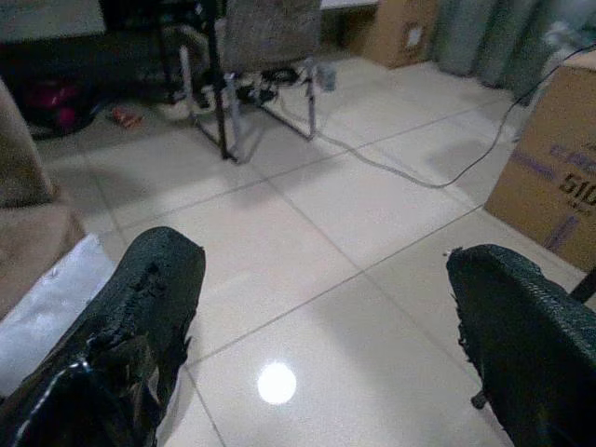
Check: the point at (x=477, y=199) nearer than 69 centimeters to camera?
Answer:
no
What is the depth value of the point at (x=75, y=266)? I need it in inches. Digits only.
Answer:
23.7
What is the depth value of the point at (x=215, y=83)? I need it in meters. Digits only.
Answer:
1.290
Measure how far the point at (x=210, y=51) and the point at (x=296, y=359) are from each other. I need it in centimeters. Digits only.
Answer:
97.8
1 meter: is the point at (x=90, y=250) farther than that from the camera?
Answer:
no
